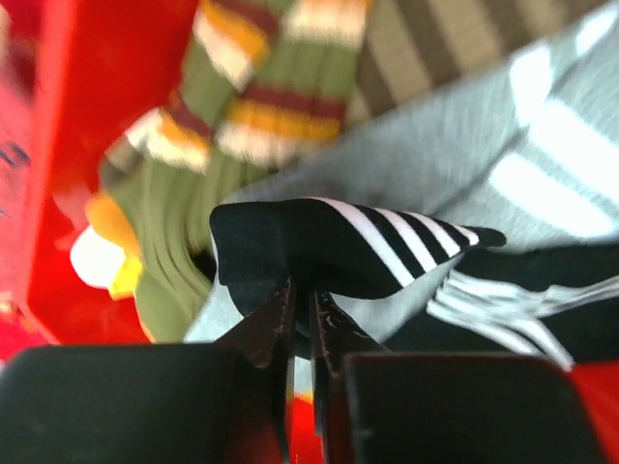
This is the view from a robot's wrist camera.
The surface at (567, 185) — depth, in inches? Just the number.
5.2
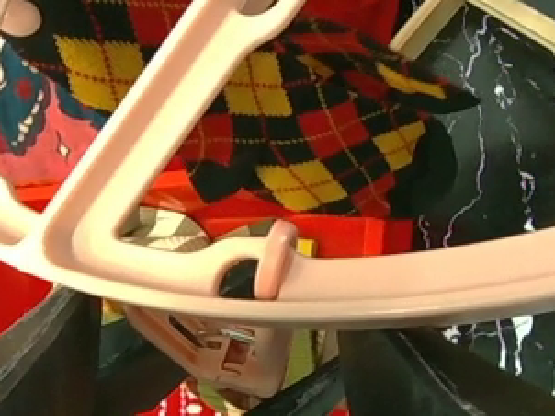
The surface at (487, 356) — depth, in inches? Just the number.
18.8
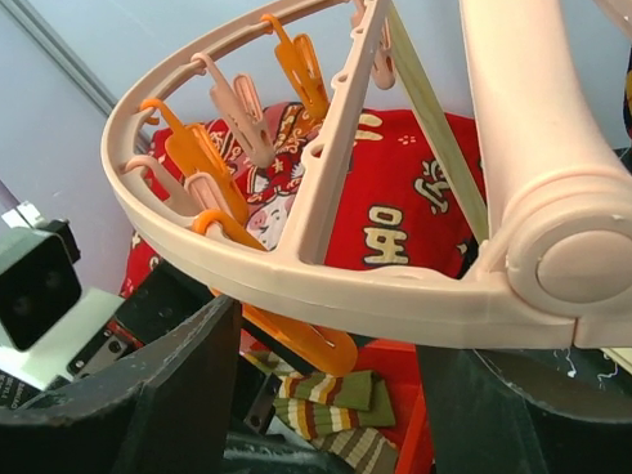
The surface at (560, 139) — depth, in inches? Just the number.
3.7
